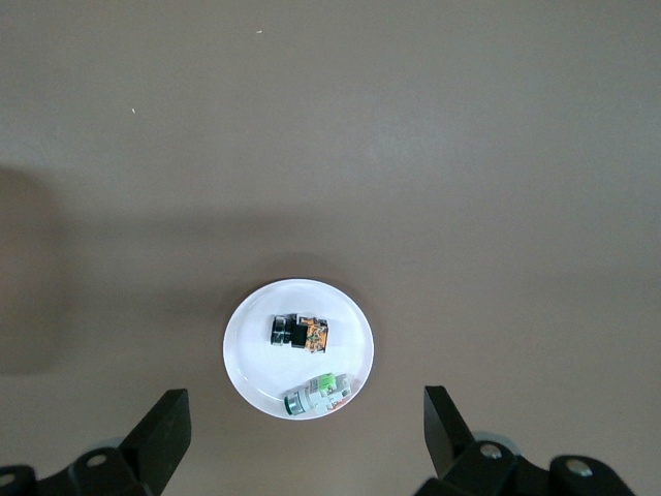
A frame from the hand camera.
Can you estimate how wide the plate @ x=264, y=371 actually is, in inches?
7.3in
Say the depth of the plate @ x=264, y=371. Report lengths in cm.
50.8cm
